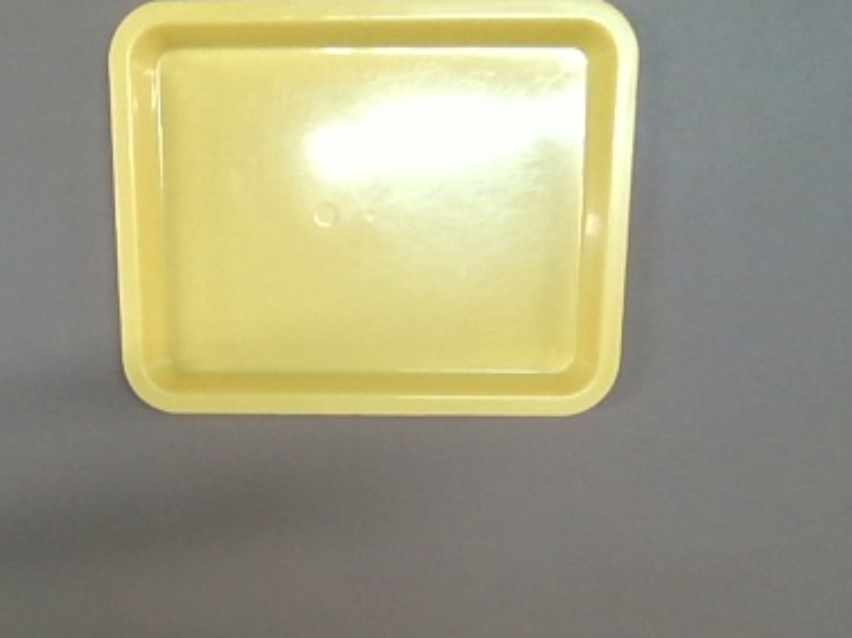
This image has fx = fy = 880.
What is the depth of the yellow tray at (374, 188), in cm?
56.9
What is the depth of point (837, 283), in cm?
58.3
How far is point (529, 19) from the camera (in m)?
0.538
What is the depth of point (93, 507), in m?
0.639
